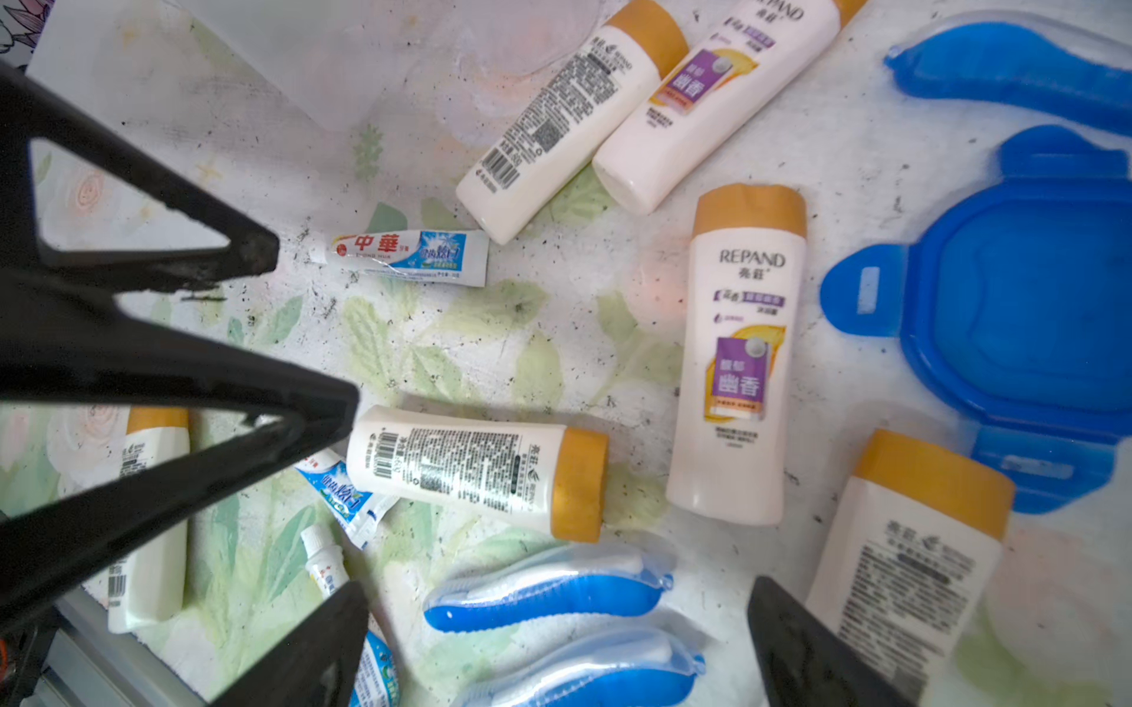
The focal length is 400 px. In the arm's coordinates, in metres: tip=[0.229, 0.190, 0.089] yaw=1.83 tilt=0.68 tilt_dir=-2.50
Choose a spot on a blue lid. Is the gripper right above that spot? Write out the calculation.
Blue lid: at (1004, 300)
Going straight down, the gripper lands at: (612, 524)
Gap right in the image: about 0.139 m
Gap up in the image: about 0.079 m
Image right, in the arm's axes = (cos(yaw), sin(yaw)) = (cos(1.83), sin(1.83)) = (-0.256, 0.967)
Image up, in the arm's axes = (-sin(yaw), cos(yaw)) = (-0.967, -0.256)
Move = gap right * image right + gap up * image up = 0.139 * (-0.256, 0.967) + 0.079 * (-0.967, -0.256) = (-0.112, 0.114) m
Target = tip + move = (0.229, 0.190) + (-0.112, 0.114) = (0.117, 0.304) m
Distance to move = sqrt((-0.112)^2 + 0.114^2) = 0.160 m
Lined up (within 0.02 m)? 0.160 >= 0.02, so no
